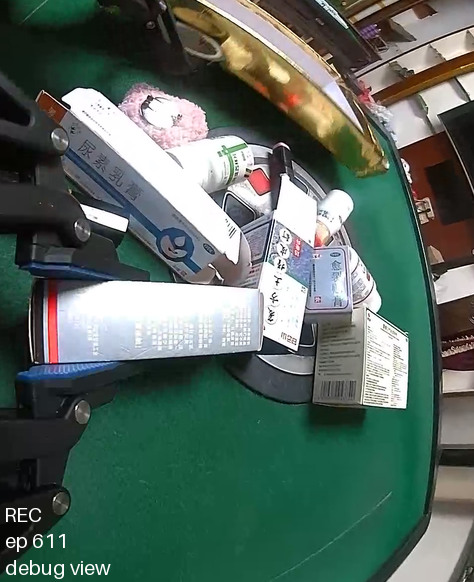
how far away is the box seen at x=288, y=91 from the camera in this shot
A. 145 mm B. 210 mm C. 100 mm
B.

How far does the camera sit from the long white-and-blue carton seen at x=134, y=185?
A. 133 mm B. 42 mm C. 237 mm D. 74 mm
A.

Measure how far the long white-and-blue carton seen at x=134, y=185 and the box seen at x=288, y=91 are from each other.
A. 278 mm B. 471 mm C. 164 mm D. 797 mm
C.

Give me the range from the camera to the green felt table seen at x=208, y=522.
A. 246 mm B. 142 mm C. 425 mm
B.

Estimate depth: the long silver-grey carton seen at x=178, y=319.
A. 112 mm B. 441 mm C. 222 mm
A.

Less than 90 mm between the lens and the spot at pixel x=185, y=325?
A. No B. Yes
A.

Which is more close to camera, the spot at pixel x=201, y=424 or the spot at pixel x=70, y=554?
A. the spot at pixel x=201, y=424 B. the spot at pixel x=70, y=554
B.

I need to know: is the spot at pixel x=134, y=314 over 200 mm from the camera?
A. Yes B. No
B.

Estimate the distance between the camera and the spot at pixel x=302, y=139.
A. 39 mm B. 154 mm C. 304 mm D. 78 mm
C.

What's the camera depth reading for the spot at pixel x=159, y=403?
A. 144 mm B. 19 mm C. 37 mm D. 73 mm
A.

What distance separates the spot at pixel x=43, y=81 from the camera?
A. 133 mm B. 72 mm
A.

